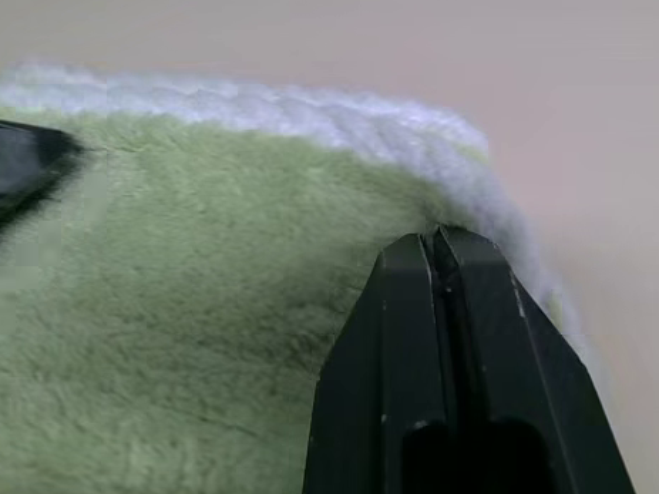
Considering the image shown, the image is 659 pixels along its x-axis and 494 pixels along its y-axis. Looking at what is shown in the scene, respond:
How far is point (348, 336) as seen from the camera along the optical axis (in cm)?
7.1

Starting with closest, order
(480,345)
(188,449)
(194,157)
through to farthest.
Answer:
(480,345) → (188,449) → (194,157)

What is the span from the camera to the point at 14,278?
4.30 inches

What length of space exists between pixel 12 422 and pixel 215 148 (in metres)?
0.057

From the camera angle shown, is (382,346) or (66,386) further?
(66,386)

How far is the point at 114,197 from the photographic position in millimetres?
115

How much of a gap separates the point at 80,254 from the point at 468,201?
2.84 inches

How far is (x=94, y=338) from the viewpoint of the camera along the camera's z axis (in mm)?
98

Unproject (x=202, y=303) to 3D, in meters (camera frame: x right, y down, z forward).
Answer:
(-0.021, 0.010, 0.098)

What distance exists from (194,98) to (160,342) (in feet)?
0.169

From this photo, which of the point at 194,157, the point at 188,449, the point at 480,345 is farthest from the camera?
the point at 194,157

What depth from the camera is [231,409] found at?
0.086m

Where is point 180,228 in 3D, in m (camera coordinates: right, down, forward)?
(-0.028, -0.004, 0.108)

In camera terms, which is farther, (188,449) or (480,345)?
(188,449)

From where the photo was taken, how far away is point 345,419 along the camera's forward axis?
0.204 feet

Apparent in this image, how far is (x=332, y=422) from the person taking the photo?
62mm

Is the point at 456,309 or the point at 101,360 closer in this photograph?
the point at 456,309

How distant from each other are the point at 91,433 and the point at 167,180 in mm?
48

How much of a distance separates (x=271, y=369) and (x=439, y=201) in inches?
1.50

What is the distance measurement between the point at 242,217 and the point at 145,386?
1.32 inches

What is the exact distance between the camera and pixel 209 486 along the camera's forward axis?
8.0 centimetres

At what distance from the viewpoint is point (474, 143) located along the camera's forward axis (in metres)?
0.105

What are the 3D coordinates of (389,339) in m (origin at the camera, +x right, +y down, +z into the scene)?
(0.007, 0.011, 0.066)
